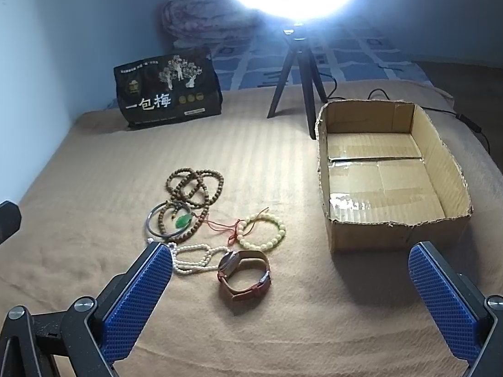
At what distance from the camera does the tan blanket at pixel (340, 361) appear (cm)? Approx. 21.4cm.
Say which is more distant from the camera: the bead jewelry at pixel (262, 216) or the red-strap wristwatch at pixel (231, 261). The bead jewelry.
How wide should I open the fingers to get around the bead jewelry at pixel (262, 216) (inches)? Approx. 2.4in.
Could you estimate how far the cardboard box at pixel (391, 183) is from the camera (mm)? Approx. 385mm.
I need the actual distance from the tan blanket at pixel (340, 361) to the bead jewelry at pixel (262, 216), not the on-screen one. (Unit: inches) Approx. 8.1in.
